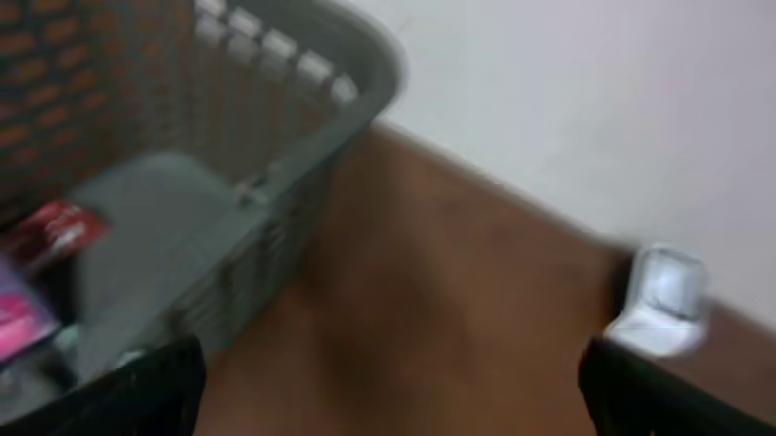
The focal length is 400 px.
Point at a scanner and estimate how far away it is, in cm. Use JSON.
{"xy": [661, 294], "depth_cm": 50.3}
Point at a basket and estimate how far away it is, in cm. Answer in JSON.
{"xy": [352, 73], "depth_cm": 28.3}
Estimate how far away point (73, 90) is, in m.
0.353
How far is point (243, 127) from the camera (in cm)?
39.9
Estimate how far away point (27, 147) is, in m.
0.343
